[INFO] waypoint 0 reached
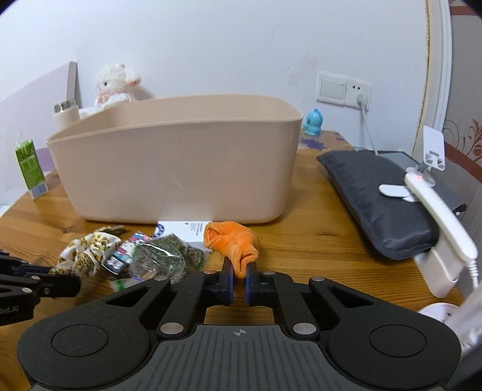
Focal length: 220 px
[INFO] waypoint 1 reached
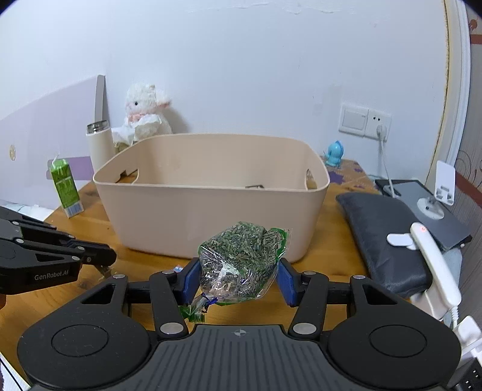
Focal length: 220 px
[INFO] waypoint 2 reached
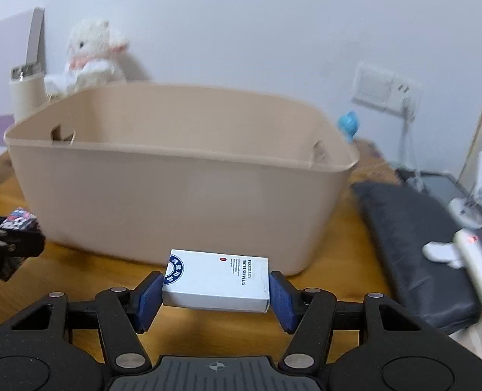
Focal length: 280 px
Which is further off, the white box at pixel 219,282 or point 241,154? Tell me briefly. Looks like point 241,154.
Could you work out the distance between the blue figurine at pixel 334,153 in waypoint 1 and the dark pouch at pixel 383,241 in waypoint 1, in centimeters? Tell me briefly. Close to 36.9 cm.
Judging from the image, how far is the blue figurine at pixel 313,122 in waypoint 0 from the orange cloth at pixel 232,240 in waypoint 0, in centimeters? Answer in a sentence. That's roughly 49.9 cm.
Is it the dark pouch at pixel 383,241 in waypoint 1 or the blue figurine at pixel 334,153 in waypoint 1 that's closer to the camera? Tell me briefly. The dark pouch.
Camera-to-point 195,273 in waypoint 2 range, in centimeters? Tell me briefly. 13.8 cm.
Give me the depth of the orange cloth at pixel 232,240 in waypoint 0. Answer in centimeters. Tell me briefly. 14.2 cm or so.
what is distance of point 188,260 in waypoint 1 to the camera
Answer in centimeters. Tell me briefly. About 29.4 cm.
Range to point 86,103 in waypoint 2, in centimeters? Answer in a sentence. I'd say 31.5 cm.
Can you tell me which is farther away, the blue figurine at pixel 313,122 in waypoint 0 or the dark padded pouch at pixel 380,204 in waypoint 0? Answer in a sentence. The farther one is the blue figurine.
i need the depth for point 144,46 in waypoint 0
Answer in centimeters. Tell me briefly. Approximately 48.9 cm.
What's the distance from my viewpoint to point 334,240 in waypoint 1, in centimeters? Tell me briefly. About 32.9 cm.
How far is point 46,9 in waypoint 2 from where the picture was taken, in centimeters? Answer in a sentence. I'd estimate 49.9 cm.
